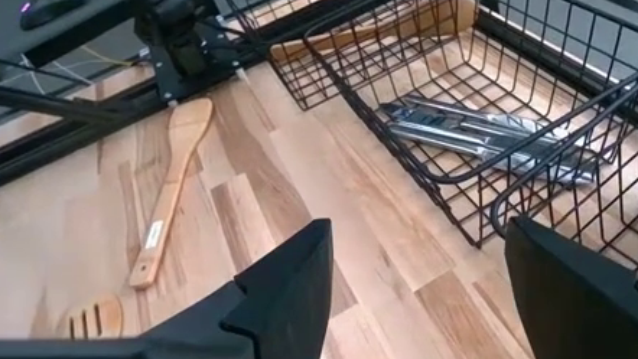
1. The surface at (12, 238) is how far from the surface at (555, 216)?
624 mm
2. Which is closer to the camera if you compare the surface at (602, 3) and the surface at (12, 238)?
the surface at (12, 238)
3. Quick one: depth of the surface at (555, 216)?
390 mm
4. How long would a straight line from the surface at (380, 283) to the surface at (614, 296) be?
353 mm
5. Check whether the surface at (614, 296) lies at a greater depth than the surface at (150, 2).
no
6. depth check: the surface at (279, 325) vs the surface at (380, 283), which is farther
the surface at (380, 283)
